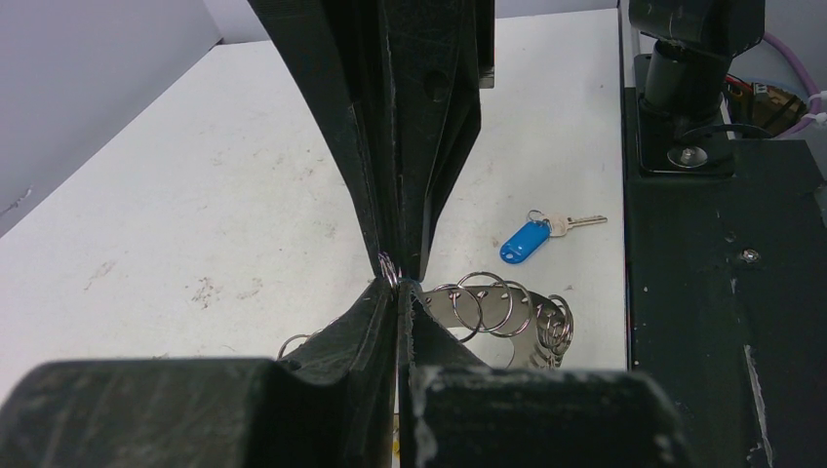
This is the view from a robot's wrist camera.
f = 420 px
If this photo were rotated 180 degrees, would the silver key blade end up left of centre? Yes
Compared with the right side of the image, does the left side show less or more of the silver key blade? Less
In the camera view, is neither 'the gripper is left of the blue tag at 532,234' nor 'the blue tag at 532,234 is right of the gripper' false? Yes
